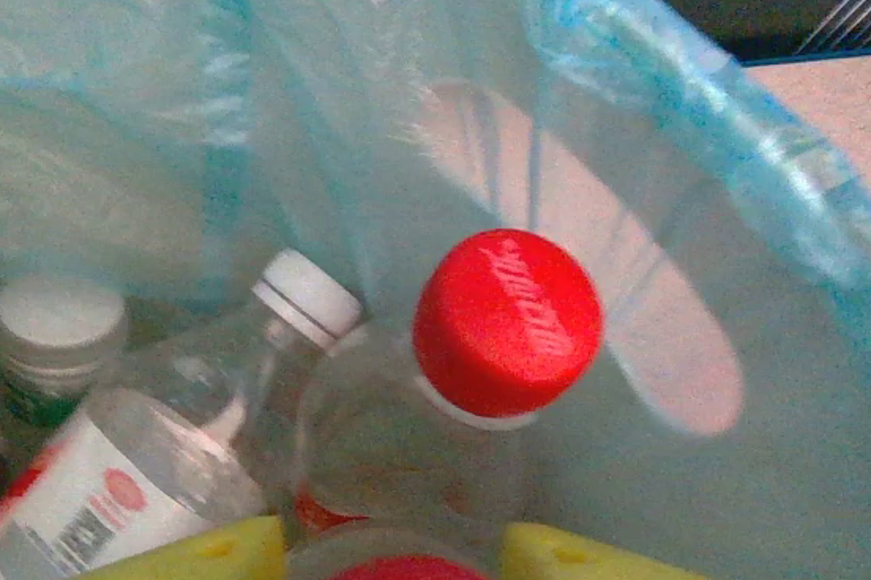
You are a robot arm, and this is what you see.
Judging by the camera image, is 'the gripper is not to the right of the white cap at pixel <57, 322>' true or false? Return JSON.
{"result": "false"}
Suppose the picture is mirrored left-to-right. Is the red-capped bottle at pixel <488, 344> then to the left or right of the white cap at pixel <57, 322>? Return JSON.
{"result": "left"}
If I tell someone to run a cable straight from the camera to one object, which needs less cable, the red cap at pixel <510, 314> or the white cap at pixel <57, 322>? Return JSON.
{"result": "the red cap"}
